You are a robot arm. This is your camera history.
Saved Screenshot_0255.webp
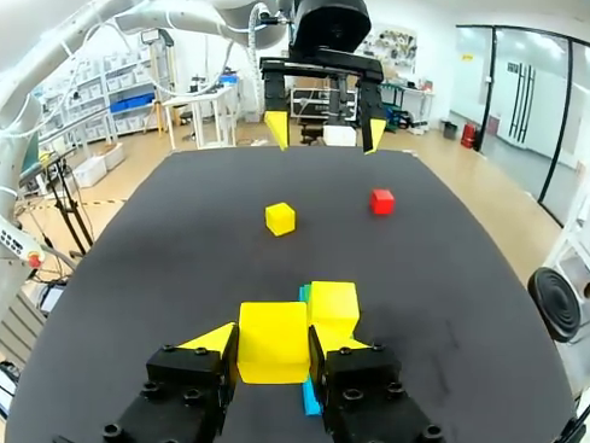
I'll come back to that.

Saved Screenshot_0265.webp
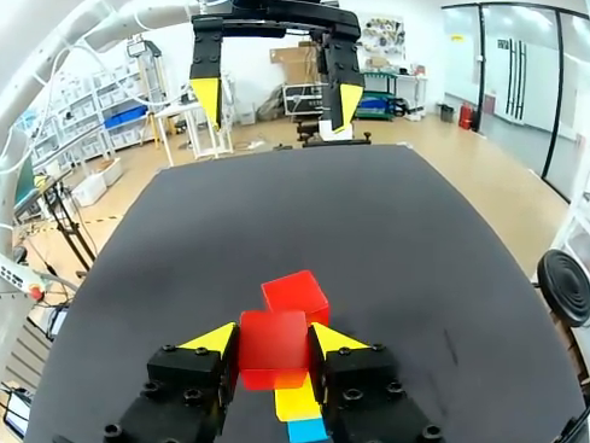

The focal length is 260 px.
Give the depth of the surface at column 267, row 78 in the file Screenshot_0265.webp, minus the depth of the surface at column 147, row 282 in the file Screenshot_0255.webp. 333.9 centimeters
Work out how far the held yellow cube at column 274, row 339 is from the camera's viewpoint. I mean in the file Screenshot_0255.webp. roughly 9.5 centimeters
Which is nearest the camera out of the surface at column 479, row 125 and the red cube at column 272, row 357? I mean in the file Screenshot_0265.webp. the red cube at column 272, row 357
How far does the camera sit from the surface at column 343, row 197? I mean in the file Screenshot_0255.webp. roughly 44.0 centimeters
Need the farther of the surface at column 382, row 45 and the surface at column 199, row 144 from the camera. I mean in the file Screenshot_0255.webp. the surface at column 382, row 45
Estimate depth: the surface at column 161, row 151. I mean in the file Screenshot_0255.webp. roughly 288.2 centimeters
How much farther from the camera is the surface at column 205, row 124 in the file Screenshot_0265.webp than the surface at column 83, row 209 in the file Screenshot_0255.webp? 189.6 centimeters
